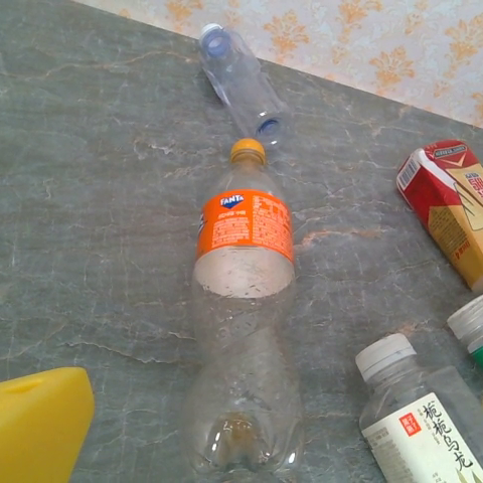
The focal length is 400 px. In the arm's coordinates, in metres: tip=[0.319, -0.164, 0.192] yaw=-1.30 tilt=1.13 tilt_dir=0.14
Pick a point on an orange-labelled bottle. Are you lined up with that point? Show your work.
Orange-labelled bottle: pixel (243, 292)
Going straight down, the gripper lands at: (222, 467)
Offset right in the picture ~ 0.003 m
Offset up in the picture ~ 0.092 m
Picture right, in the arm's axes = (cos(yaw), sin(yaw)) = (cos(-1.30), sin(-1.30)) = (0.267, -0.964)
Picture up, in the arm's axes = (-sin(yaw), cos(yaw)) = (0.964, 0.267)
Move = offset right * picture right + offset up * picture up = 0.003 * (0.267, -0.964) + 0.092 * (0.964, 0.267) = (0.089, 0.022) m
Target = tip + move = (0.319, -0.164) + (0.089, 0.022) = (0.408, -0.142) m
Distance to move = sqrt(0.089**2 + 0.022**2) = 0.092 m
Lined up (within 0.02 m)? 0.092 >= 0.02, so no
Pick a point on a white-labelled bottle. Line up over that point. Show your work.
White-labelled bottle: pixel (424, 428)
Going straight down, the gripper lands at: (222, 467)
Offset right in the picture ~ 0.117 m
Offset up in the picture ~ 0.025 m
Picture right, in the arm's axes = (cos(yaw), sin(yaw)) = (cos(-1.30), sin(-1.30)) = (0.267, -0.964)
Picture up, in the arm's axes = (-sin(yaw), cos(yaw)) = (0.964, 0.267)
Move = offset right * picture right + offset up * picture up = 0.117 * (0.267, -0.964) + 0.025 * (0.964, 0.267) = (0.055, -0.106) m
Target = tip + move = (0.319, -0.164) + (0.055, -0.106) = (0.374, -0.270) m
Distance to move = sqrt(0.055**2 + (-0.106)**2) = 0.119 m
Lined up before moving (within 0.02 m)? 0.119 >= 0.02, so no
